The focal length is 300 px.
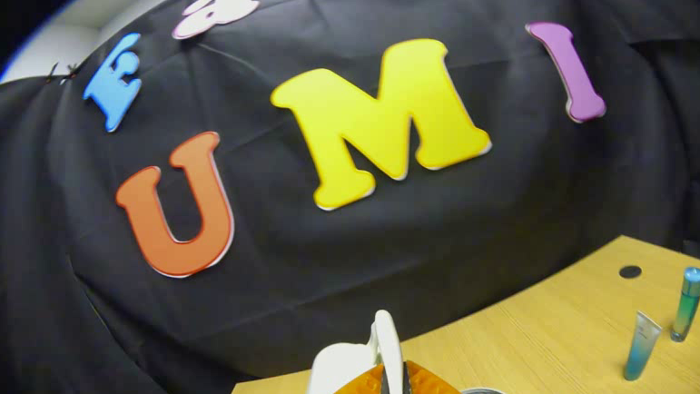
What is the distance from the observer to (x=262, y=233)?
533 millimetres

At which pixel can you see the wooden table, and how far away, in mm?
[544, 337], 346 mm

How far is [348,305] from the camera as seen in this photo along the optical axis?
0.539 metres

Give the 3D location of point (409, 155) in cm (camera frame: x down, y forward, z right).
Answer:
(-8.8, 51.6, 10.7)

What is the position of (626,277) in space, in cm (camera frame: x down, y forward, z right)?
(15.8, 35.5, 54.9)

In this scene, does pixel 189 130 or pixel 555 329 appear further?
pixel 189 130

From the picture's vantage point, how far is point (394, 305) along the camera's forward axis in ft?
1.771

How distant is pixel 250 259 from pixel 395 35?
0.584 metres

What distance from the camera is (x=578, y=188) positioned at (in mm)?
508

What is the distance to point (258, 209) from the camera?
531 millimetres

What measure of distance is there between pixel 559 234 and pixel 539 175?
168mm

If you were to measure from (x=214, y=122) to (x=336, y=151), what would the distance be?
26.9 centimetres

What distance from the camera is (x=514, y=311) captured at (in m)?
0.452

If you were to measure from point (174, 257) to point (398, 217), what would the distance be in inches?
19.39

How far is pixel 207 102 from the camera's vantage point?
1.736 ft

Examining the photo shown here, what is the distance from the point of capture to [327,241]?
0.528m
